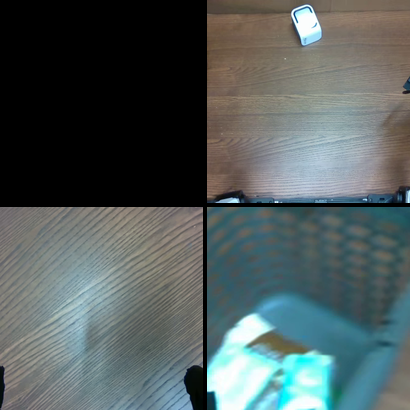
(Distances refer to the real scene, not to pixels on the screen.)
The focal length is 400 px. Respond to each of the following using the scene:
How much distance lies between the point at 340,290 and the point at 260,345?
0.443 feet

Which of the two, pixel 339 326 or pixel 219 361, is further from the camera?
pixel 339 326

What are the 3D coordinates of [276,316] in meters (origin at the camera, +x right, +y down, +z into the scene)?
(-0.047, 0.011, 0.628)

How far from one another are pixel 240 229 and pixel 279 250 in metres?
0.068

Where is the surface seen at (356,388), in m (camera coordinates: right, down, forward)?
(0.034, 0.055, 0.281)

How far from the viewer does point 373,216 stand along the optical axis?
41.8 centimetres

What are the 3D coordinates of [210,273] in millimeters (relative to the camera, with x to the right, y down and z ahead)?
(-123, -46, 523)

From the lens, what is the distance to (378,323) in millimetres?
556

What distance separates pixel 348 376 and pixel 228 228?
0.831 ft

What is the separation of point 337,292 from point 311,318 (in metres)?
0.070

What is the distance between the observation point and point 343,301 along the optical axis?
58.2 centimetres

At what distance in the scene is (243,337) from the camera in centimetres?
59.2

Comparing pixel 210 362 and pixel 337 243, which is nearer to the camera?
pixel 337 243

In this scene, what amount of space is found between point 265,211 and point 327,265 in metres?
0.108

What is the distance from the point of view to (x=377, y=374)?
11.20 inches

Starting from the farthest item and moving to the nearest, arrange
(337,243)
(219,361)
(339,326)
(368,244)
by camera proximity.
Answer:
(339,326) > (219,361) > (337,243) > (368,244)

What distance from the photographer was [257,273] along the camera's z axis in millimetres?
591

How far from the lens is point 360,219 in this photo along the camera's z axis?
17.12 inches

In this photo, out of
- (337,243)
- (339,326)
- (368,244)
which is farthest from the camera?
(339,326)

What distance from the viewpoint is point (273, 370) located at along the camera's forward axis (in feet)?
1.731

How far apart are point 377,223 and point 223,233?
19.9 cm

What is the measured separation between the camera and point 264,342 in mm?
582
